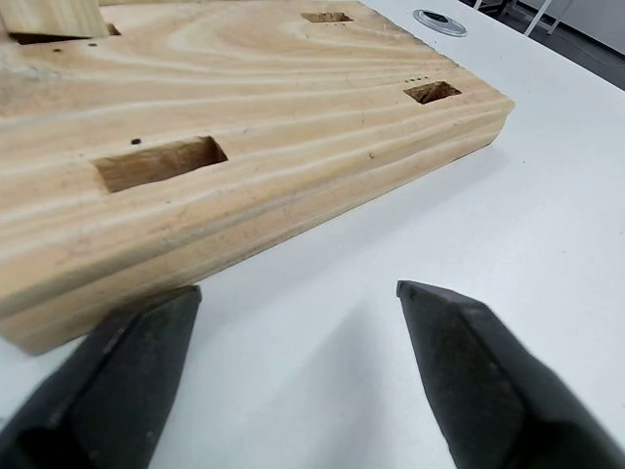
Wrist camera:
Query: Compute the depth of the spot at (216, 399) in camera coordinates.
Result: Approx. 9.2 cm
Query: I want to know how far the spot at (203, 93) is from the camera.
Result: Approx. 11.3 cm
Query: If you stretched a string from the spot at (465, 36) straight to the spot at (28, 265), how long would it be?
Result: Approx. 42.4 cm
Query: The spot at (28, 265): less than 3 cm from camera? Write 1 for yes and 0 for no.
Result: 0
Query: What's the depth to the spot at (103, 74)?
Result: Approx. 10.5 cm
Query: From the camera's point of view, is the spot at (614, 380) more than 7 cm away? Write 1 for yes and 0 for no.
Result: 1
